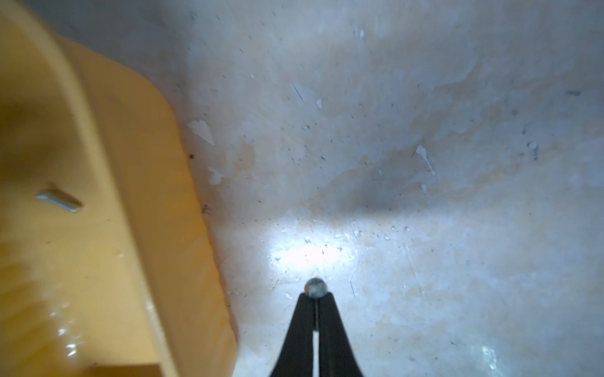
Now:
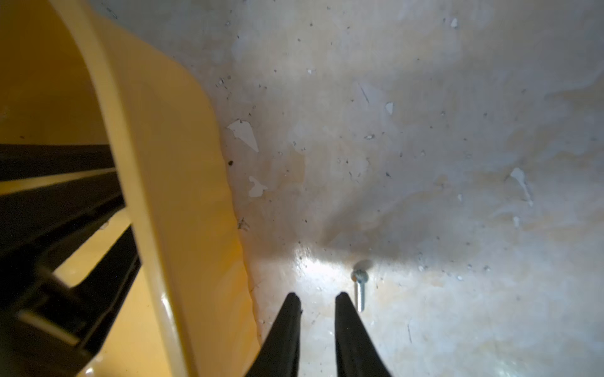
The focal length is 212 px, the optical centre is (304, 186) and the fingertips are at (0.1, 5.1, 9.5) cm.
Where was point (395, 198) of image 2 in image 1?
[330, 177]
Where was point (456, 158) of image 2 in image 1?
[374, 140]
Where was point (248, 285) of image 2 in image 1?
[214, 262]
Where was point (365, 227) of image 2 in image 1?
[309, 203]
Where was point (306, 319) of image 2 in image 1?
[267, 286]
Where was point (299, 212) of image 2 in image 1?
[254, 195]
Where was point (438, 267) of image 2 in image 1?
[369, 231]
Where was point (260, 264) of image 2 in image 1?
[223, 242]
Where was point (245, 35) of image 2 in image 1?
[195, 47]
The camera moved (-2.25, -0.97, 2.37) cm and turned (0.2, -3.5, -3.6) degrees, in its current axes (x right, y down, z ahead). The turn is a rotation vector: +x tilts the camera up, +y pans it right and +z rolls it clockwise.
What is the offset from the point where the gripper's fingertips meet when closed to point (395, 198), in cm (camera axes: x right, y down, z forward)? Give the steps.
Same point in image 1: (330, 177)
Lens distortion: small
With the camera's turn undone = (330, 177) rotated by (-0.2, 3.5, 3.6) degrees = (344, 180)
Parallax in x = 344 − 395 = -51 px
Pixels from centre = 344 − 304 = 40 px
Depth = (focal length × move right − pixels from centre × move ahead) / parallax = (212 × (-2.25) − 40 × 2.37) / (-51) = (-477 − 94.8) / (-51) = -571.8 / (-51) = 11.2 cm
Right of the camera = (x − centre x) × depth / focal length = (395 − 304) × 11.2 / 212 = 4.8 cm
Down from the camera = (y − centre y) × depth / focal length = (198 − 186) × 11.2 / 212 = 0.6 cm
From the fingertips = (right, down, depth) − fingertips = (4.8, 0.6, 11.2) − (0.1, 5.1, 9.5) = (4.7, -4.5, 1.7) cm
Between the fingers? no
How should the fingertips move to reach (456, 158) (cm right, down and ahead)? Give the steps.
Same point in image 1: (374, 140)
Lens distortion: small
With the camera's turn undone = (374, 140) rotated by (-0.2, 3.5, 3.6) degrees = (391, 145)
Parallax in x = 391 − 456 = -65 px
Pixels from centre = 391 − 304 = 87 px
Depth = (focal length × move right − pixels from centre × move ahead) / parallax = (212 × (-2.25) − 87 × 2.37) / (-65) = (-477 − 206.19) / (-65) = -683.19 / (-65) = 10.5 cm
Right of the camera = (x − centre x) × depth / focal length = (456 − 304) × 10.5 / 212 = 7.5 cm
Down from the camera = (y − centre y) × depth / focal length = (158 − 186) × 10.5 / 212 = -1.4 cm
From the fingertips = (right, down, depth) − fingertips = (7.5, -1.4, 10.5) − (0.1, 5.1, 9.5) = (7.4, -6.5, 1.0) cm
Between the fingers? no
